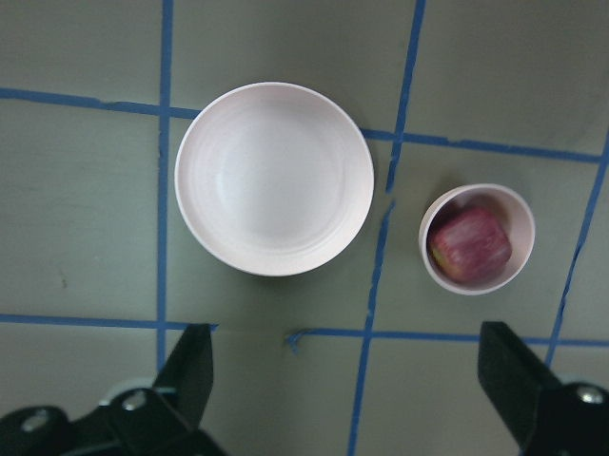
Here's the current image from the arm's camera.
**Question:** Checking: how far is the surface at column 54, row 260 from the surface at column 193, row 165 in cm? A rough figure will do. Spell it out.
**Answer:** Eighteen centimetres.

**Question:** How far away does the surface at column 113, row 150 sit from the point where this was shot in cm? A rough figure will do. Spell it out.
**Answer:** Forty-four centimetres.

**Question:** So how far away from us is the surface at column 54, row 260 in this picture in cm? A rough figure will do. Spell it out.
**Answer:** Forty-seven centimetres.

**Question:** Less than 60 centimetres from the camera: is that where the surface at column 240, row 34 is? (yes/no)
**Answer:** Yes.

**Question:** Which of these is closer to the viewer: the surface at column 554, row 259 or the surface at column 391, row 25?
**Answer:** The surface at column 391, row 25.

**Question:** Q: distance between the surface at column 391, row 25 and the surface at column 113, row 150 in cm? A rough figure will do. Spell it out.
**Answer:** Thirty centimetres.

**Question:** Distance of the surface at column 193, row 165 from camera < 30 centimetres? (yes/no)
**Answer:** No.

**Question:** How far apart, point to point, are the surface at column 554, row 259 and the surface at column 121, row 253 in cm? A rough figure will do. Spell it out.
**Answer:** Fifty centimetres.

